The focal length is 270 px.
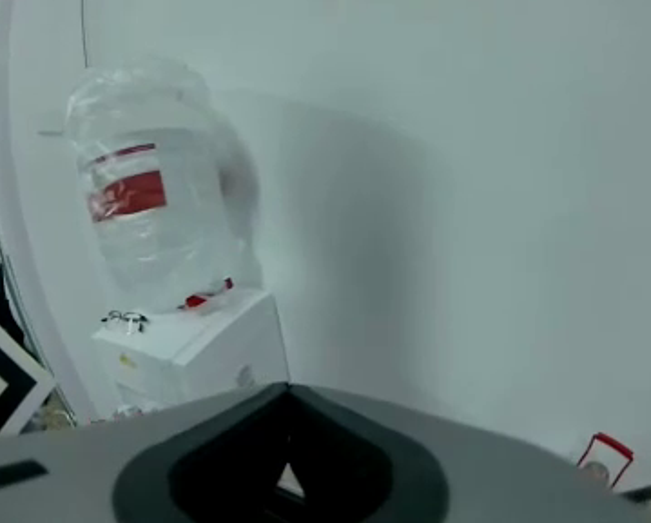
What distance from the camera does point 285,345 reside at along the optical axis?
0.59 meters

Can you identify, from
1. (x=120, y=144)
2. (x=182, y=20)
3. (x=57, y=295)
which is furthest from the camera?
(x=57, y=295)

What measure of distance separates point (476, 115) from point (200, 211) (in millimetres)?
446

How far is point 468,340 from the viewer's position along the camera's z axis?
1.513 ft

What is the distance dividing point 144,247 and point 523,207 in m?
0.58

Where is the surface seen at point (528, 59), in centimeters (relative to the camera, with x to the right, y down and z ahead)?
(31.0, -29.7, 30.3)

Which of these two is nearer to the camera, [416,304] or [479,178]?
[479,178]

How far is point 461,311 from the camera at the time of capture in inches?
17.74

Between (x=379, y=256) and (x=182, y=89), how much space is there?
405 millimetres

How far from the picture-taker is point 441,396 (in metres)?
0.51

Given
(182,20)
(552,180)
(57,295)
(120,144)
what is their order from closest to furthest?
(120,144), (552,180), (182,20), (57,295)

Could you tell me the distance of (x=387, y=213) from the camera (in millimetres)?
442

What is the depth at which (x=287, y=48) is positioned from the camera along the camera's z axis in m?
0.40

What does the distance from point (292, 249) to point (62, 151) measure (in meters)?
0.80

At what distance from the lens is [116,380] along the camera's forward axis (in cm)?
41.5

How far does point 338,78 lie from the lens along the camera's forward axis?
1.300ft

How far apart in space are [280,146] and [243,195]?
0.394 feet

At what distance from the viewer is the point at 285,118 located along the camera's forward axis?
44.1 centimetres

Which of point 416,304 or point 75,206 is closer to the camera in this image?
point 416,304

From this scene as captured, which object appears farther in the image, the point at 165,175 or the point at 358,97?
the point at 358,97

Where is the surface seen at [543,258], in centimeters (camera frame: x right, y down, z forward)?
(35.2, -0.2, 38.4)

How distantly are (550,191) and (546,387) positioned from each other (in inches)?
14.65

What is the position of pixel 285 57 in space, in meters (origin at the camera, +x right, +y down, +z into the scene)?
(-0.065, -0.355, 0.405)
